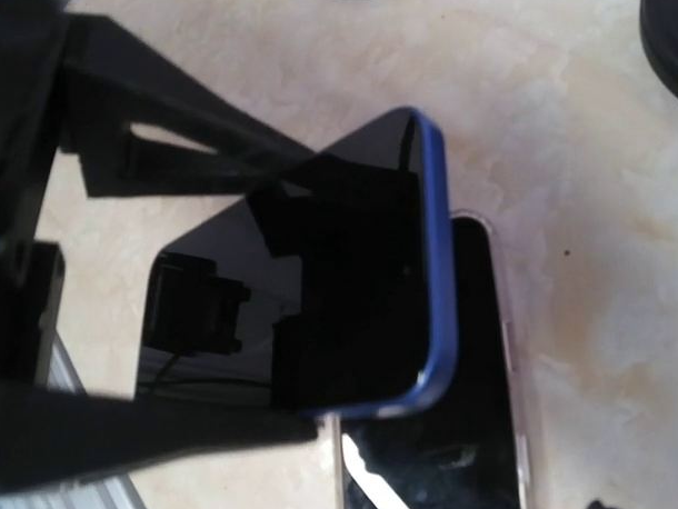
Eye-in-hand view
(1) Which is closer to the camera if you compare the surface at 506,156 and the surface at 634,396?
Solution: the surface at 634,396
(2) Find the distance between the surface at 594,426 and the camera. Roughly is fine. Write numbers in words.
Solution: one hundred eighty-six millimetres
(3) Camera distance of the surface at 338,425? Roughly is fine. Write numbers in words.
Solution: two hundred twenty-seven millimetres
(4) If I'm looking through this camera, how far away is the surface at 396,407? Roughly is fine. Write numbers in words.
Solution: one hundred twelve millimetres
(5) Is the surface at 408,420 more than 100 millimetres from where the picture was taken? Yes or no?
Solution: yes
